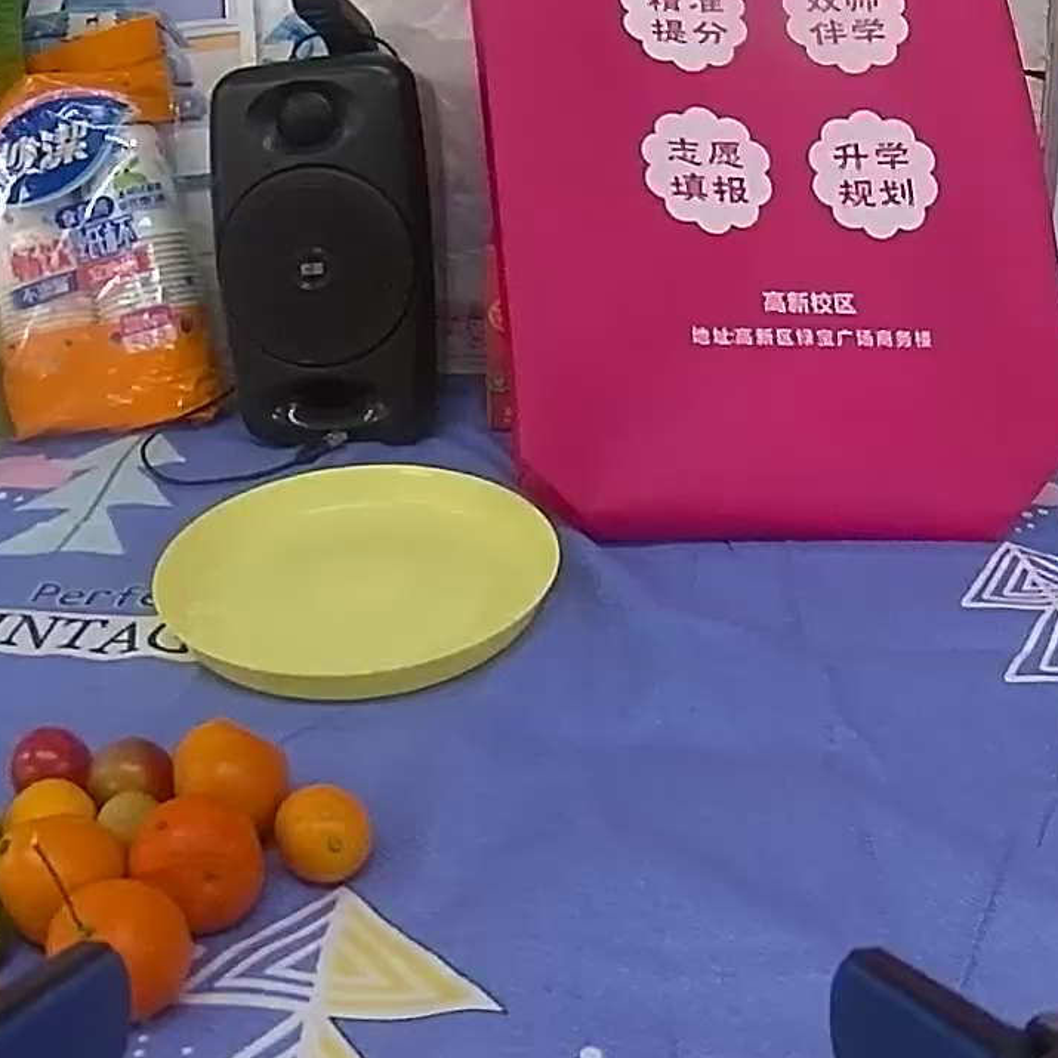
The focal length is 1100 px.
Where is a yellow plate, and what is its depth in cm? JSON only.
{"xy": [369, 580], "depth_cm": 51.8}
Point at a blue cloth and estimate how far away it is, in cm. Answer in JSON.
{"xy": [739, 767], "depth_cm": 39.2}
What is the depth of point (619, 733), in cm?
41.6
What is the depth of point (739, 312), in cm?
51.9
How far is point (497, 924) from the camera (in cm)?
32.3
